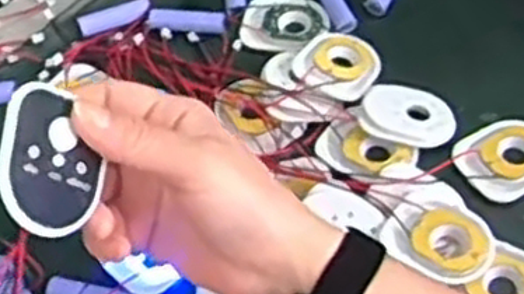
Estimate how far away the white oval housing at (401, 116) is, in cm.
57.5
